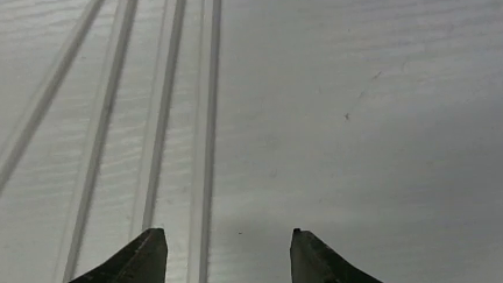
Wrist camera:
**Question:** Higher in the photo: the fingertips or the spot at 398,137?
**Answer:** The spot at 398,137

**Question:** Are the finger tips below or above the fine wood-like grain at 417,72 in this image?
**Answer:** Below

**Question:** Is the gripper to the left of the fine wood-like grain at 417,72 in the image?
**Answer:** Yes

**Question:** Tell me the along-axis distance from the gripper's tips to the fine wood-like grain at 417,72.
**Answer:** Around 58 millimetres

